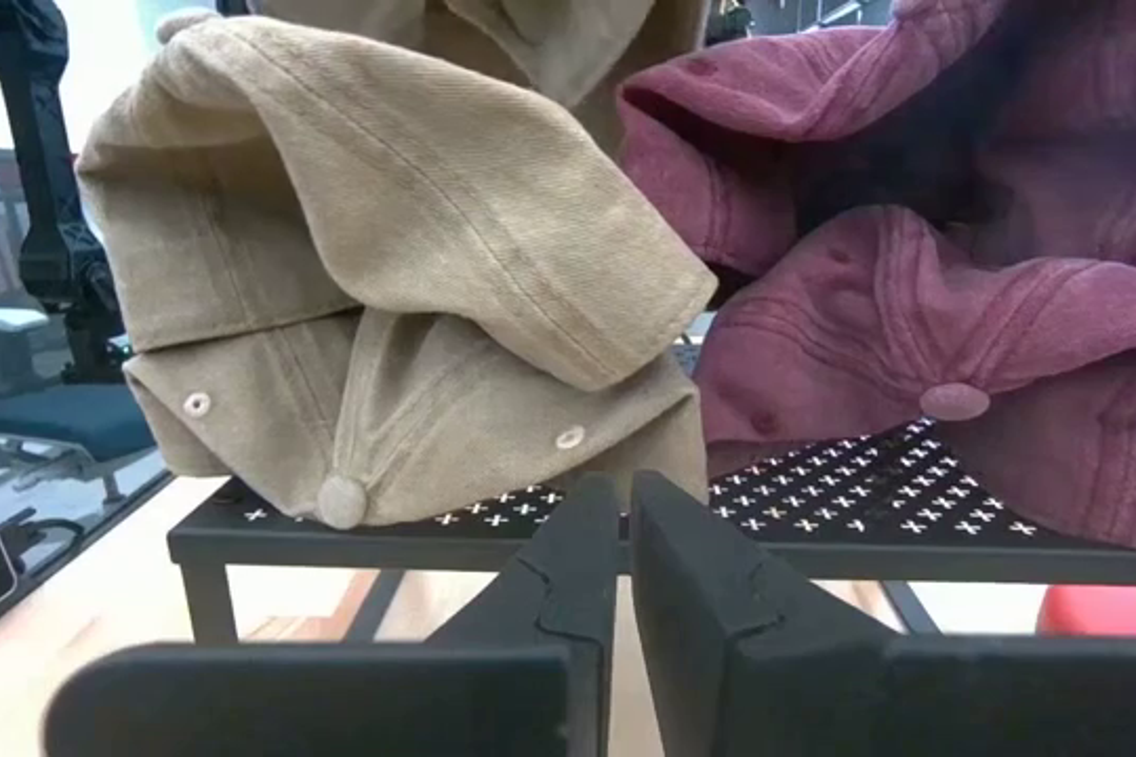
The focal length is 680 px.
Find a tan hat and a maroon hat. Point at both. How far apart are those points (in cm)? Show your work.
Tan hat: pixel (455, 396), depth ≈ 21.6 cm
Maroon hat: pixel (956, 171), depth ≈ 26.0 cm
Difference in the image plane ≈ 20.4 cm
Depth difference = 26.0 − 21.6 = 4.4 cm
Straight-line distance = √(difference in the image plane² + depth difference²) = √(20.4² + 4.4²) = 20.9 cm
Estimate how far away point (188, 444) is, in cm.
23.5
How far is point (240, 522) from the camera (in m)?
0.236
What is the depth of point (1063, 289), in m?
0.199
